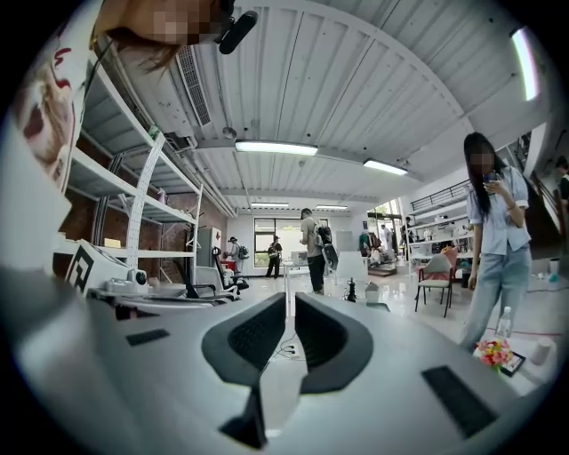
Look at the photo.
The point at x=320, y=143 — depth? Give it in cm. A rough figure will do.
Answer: 221 centimeters
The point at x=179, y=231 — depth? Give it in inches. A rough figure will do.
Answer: 84 inches
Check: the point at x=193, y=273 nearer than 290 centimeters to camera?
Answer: yep
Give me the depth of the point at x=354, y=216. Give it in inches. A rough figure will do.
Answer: 217 inches
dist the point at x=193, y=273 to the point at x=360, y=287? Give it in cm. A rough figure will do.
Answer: 376 centimeters
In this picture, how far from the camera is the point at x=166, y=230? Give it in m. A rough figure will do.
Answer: 1.62 meters
